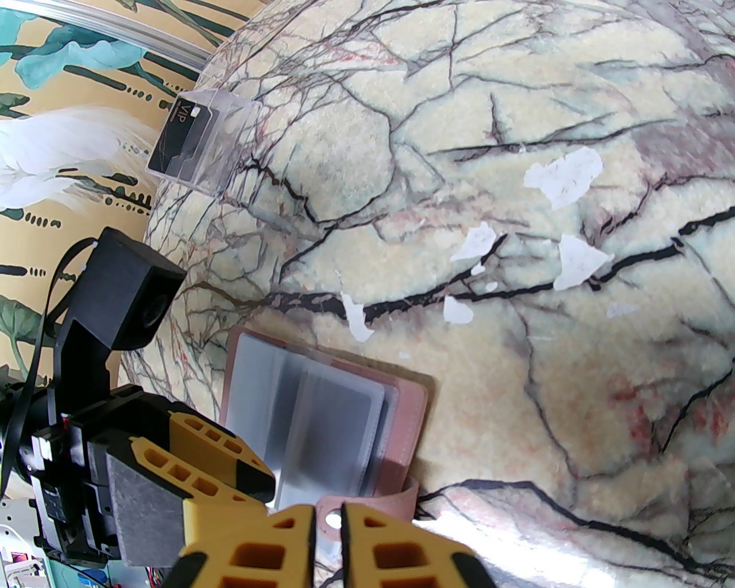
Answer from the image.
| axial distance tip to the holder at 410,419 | 6 centimeters |
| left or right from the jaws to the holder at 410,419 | Right |
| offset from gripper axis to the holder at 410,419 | Right: 3 centimeters, then down: 3 centimeters |
